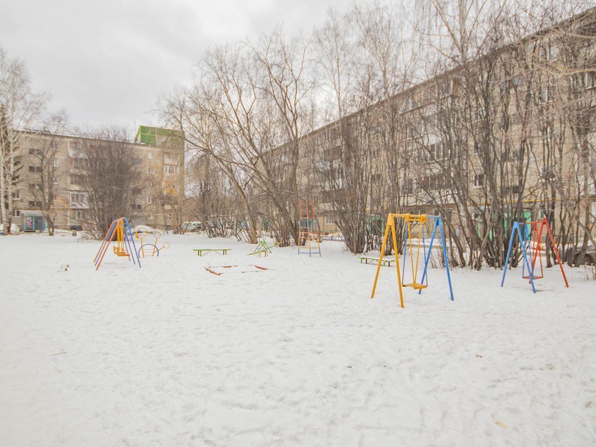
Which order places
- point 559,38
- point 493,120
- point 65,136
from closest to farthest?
point 559,38
point 493,120
point 65,136

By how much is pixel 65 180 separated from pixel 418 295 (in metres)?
46.9

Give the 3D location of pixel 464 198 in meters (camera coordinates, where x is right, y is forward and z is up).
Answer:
(4.86, 10.07, 0.73)

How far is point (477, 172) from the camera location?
10250 millimetres

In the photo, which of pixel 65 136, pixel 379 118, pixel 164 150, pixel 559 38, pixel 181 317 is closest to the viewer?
pixel 181 317

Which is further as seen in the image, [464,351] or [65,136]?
[65,136]

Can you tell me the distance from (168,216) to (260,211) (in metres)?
25.8

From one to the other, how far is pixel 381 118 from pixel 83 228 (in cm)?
2111

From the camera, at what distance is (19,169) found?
3260 centimetres

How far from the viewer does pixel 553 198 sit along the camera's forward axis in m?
9.48

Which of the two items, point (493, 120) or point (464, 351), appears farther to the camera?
point (493, 120)

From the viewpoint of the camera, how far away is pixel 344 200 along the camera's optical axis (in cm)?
1401

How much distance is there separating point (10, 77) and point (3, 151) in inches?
234

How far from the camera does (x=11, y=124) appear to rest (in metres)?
24.2

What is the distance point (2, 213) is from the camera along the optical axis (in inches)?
992

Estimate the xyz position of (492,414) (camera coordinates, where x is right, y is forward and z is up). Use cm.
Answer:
(149, 266, -147)

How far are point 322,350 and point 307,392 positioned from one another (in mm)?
877

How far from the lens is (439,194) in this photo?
413 inches

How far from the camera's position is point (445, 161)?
10544 millimetres

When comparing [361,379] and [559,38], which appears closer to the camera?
[361,379]

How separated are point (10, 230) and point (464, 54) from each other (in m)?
35.0

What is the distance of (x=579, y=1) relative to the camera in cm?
721

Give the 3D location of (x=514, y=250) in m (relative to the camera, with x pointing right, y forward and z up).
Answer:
(6.48, 10.41, -0.81)
